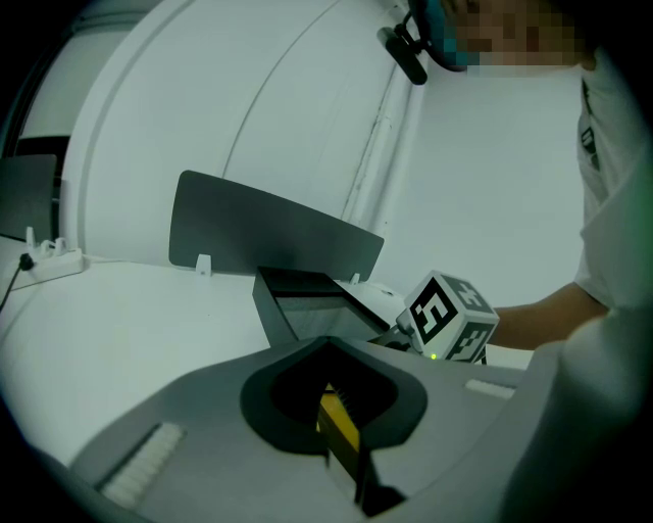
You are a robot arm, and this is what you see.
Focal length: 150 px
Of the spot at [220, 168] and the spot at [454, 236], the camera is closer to the spot at [220, 168].
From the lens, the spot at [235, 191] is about 12.9 inches away.
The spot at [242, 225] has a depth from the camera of 14.6 inches.
